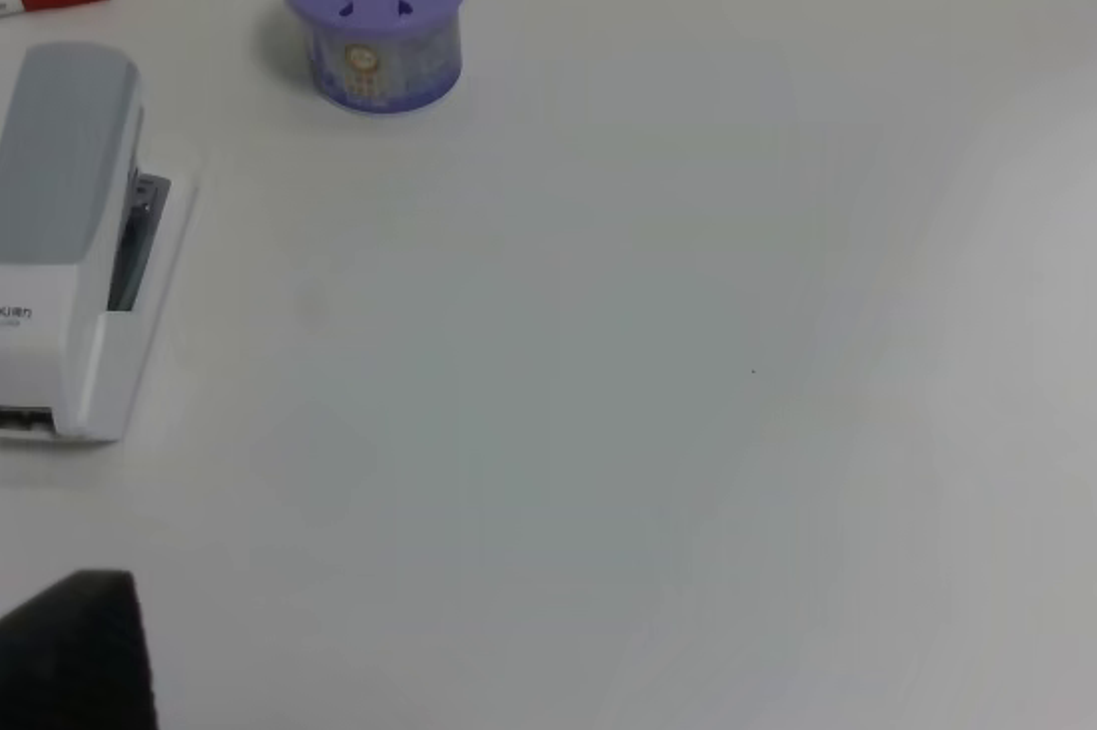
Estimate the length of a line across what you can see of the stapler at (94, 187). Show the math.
Physical span ≈ 13.7 cm
Opposite edges: (94, 44), (94, 439)
Span in pixels = 439 - 44 = 395 px
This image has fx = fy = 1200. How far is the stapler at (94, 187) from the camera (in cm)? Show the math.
Distance = focal length · physical span / span in pixels = 1200 · 13.7 / 395 = 41.6 cm
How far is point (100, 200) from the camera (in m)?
0.401
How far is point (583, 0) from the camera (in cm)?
58.0
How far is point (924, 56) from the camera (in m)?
0.571
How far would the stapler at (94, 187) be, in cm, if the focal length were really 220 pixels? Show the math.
Distance = focal length · physical span / span in pixels = 220 · 13.7 / 395 = 7.6 cm
